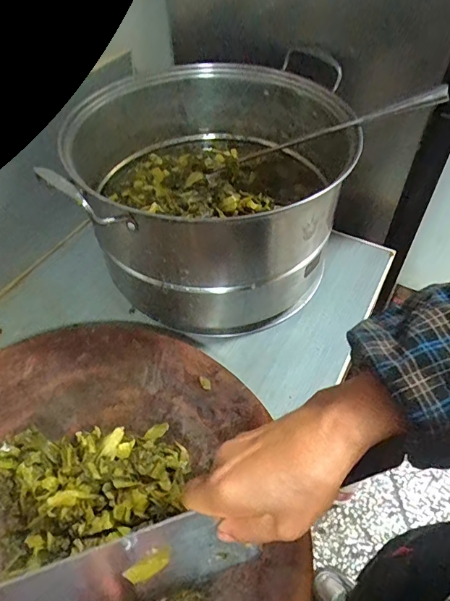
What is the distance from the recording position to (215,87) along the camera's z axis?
54.9 centimetres

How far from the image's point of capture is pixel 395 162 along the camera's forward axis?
59.0 cm

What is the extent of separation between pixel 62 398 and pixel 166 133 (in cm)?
38.6

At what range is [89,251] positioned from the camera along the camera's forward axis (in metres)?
0.599

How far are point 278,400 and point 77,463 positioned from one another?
23.4 cm

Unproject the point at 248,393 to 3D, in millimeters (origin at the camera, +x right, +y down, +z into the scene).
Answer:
(25, 100, 459)

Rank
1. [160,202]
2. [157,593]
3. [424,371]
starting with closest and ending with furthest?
[424,371] → [157,593] → [160,202]

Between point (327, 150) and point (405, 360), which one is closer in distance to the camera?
point (405, 360)

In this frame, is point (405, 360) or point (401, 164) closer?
point (405, 360)

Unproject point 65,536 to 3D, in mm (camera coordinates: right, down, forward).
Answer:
(-134, 198, 359)

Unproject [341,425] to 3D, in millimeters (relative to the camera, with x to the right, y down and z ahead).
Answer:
(69, 75, 256)

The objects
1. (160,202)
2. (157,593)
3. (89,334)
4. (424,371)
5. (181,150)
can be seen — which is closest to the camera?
(424,371)

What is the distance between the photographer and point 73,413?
0.447 m

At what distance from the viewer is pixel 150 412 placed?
44.8 centimetres

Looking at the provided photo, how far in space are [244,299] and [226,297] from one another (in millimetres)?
21

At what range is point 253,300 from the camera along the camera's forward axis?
1.633 feet

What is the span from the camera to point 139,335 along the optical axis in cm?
50.3

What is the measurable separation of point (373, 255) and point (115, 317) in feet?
1.236

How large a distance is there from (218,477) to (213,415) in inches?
7.19

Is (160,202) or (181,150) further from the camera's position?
(181,150)

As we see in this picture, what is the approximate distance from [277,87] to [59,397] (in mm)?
446

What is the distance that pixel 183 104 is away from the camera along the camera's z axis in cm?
57.4

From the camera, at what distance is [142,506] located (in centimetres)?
36.8
